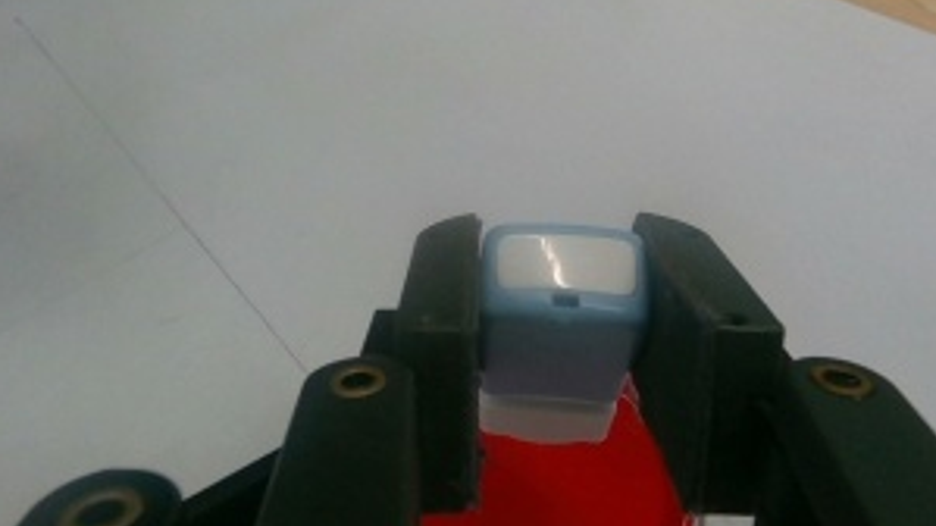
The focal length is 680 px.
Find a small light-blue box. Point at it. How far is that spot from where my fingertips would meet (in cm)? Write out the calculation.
Where the fingertips would meet: at (550, 273), depth ≈ 11.2 cm
Small light-blue box: at (565, 270), depth ≈ 9.0 cm
Ahead = object depth − fingertip depth = 9.0 − 11.2 = -2.2 cm
Right of the fingertips ≈ 0.0 cm
Down from the fingertips ≈ -0.2 cm
Total distance = √(ahead² + right² + down²) = √((-2.2)² + 0.0² + (-0.2)²) = 2.2 cm
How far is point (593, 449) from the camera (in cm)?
16.7
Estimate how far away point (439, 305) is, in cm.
7.9
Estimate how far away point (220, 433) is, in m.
0.19
